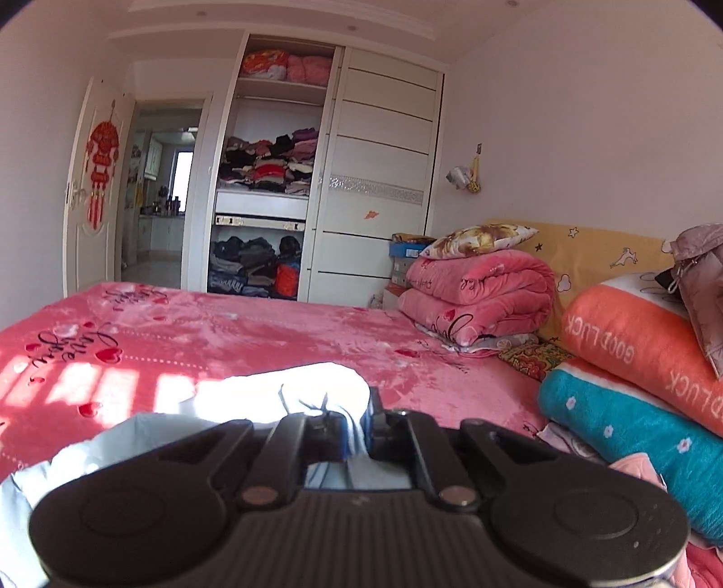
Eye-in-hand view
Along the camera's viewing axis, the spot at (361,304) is 7.7 ft out.
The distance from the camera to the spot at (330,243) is 7.3 ft.
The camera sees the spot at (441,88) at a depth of 6.9 ft.
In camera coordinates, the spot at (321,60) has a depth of 6.2 ft.
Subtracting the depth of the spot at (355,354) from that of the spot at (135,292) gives 0.6 ft.
